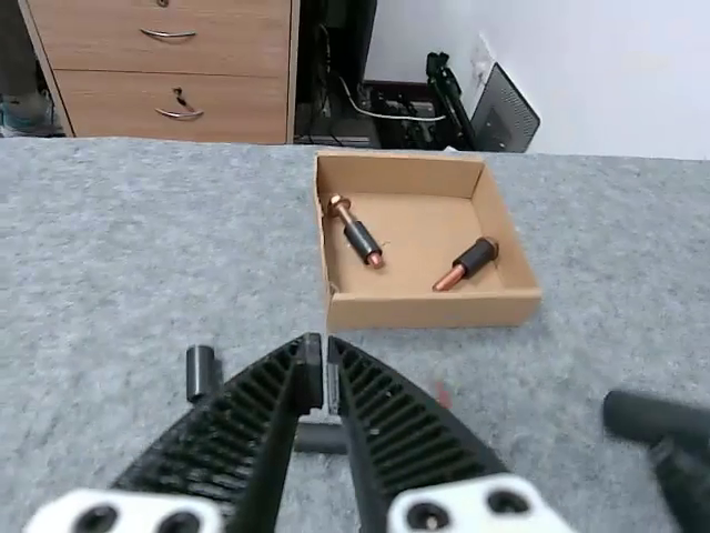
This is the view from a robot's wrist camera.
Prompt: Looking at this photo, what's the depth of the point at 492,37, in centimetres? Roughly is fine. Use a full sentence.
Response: In this image, the depth of the point at 492,37 is roughly 118 centimetres.

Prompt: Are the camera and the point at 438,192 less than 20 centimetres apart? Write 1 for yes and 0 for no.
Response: 0

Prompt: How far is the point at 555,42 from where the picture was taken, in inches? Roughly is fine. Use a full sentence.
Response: The camera sees the point at 555,42 at a depth of 37 inches.

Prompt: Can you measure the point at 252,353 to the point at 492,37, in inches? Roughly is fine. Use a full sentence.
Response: Measured in 3D, the distance from the point at 252,353 to the point at 492,37 is 43 inches.

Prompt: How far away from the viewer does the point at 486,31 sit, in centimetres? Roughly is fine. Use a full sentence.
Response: The point at 486,31 lies at roughly 121 centimetres from the camera.

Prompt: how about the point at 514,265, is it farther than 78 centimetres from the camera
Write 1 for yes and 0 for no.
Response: 0

